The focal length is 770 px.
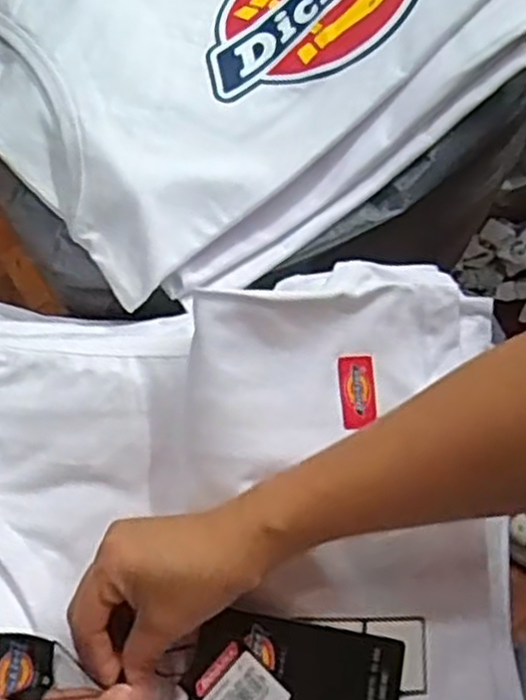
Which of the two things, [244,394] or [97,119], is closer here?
[244,394]

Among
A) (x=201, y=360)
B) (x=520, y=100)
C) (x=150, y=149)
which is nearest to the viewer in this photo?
(x=201, y=360)

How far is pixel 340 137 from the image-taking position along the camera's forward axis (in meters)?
0.518

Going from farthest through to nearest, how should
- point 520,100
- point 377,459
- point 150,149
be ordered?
1. point 520,100
2. point 150,149
3. point 377,459

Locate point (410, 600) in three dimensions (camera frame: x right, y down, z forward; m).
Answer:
(0.079, 0.131, 0.457)

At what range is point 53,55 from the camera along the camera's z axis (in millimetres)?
523

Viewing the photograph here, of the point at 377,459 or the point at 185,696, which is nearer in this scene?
the point at 377,459

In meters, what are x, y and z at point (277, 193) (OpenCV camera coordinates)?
(0.010, -0.107, 0.515)

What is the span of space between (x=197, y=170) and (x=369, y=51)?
15.3 cm

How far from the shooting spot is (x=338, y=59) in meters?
0.528

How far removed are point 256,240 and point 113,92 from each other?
0.476 feet

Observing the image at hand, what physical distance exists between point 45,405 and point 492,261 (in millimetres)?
1089

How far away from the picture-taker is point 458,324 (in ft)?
1.577

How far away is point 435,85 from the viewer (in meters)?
0.516

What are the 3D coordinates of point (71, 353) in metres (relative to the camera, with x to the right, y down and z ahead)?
(-0.114, 0.000, 0.460)

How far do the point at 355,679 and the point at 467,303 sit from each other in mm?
217

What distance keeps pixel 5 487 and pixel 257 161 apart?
256 mm

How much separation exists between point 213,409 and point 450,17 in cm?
31.9

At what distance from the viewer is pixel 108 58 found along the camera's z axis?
1.720 ft

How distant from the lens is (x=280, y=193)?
1.702 feet

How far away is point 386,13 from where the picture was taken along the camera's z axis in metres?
0.525

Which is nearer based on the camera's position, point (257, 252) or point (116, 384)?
point (116, 384)

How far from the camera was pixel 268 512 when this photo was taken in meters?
0.396
